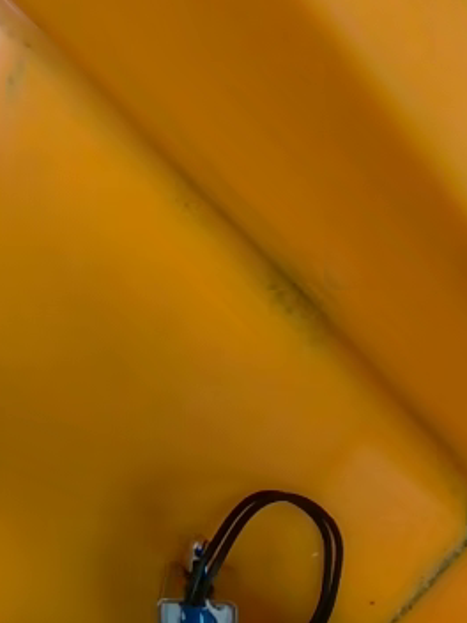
* **more distant: the surface at (395,404) or the surface at (142,202):** the surface at (395,404)
* **the surface at (188,310) distance to camera:** 5.4 inches
* **the surface at (188,310) ↔ the surface at (142,202) distance:** 0.9 inches
* **the surface at (46,183) → the surface at (290,577) length:** 3.9 inches
* **the surface at (395,404) to the surface at (282,523) straight line:** 1.4 inches
